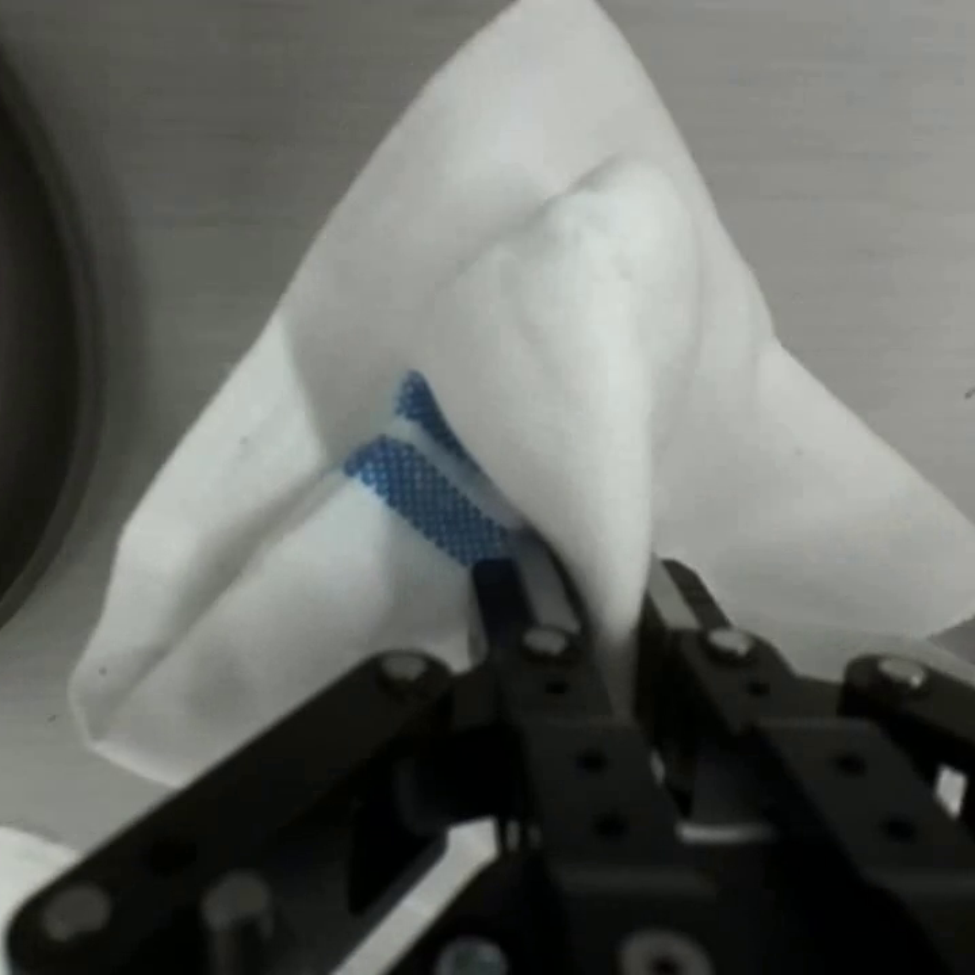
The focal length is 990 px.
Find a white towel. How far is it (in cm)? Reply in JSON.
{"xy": [515, 370], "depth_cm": 15.0}
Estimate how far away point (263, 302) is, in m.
0.359
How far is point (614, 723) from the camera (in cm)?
10.5
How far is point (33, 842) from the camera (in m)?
0.483
